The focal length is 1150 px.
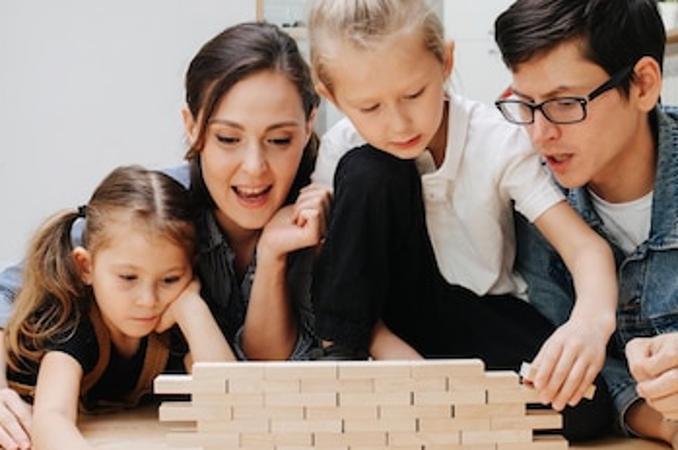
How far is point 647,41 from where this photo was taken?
1407mm

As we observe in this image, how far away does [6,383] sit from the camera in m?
1.77

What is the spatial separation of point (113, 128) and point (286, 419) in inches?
112

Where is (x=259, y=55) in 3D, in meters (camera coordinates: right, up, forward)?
(-0.12, 0.25, 1.68)

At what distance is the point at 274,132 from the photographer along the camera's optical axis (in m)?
1.66

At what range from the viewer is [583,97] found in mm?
1377

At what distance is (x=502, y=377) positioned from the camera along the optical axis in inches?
50.1

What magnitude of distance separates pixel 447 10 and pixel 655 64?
3.78m

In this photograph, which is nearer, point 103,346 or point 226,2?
point 103,346

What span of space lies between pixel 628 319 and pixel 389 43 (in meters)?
0.47

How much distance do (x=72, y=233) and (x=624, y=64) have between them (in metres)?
0.87

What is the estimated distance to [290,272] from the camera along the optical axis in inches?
65.0

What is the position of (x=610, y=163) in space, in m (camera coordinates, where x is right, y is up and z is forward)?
(0.35, 0.08, 1.50)

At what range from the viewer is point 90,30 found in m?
3.94

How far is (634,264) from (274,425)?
525 mm

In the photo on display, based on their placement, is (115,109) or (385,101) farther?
(115,109)

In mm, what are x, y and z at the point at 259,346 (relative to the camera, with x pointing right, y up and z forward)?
(-116, -177, 1693)

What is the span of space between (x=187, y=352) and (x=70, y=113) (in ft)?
7.77

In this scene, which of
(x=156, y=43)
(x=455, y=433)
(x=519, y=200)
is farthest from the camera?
(x=156, y=43)

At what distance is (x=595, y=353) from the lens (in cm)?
125

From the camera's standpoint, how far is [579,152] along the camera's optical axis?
140cm

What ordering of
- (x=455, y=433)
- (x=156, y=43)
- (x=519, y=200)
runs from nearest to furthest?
(x=455, y=433) < (x=519, y=200) < (x=156, y=43)
